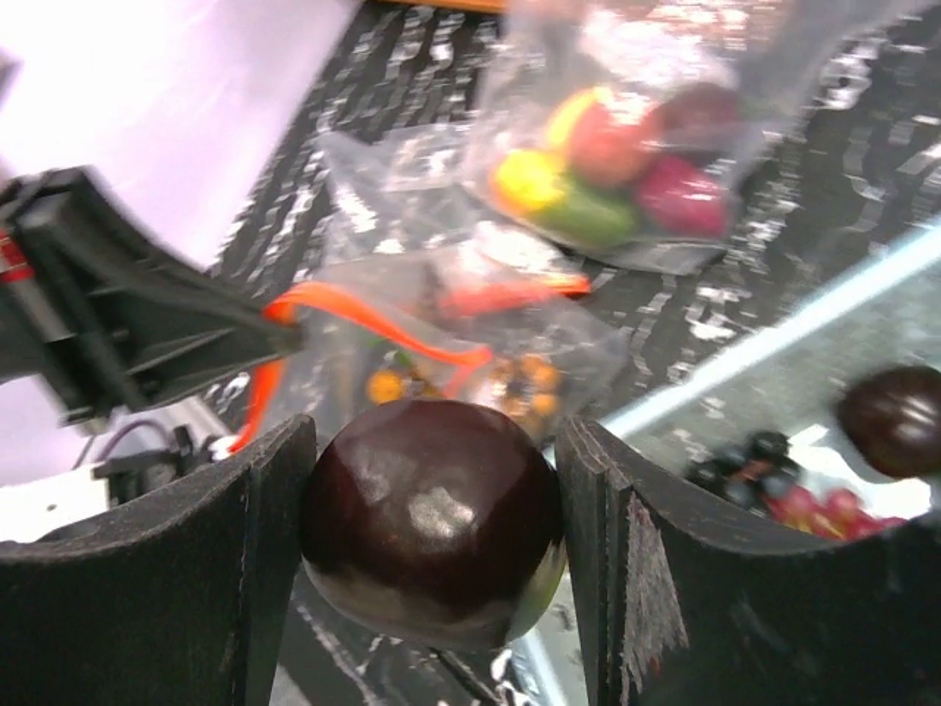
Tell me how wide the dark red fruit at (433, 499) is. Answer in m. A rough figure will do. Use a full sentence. The dark red fruit at (433, 499) is roughly 0.06 metres across.
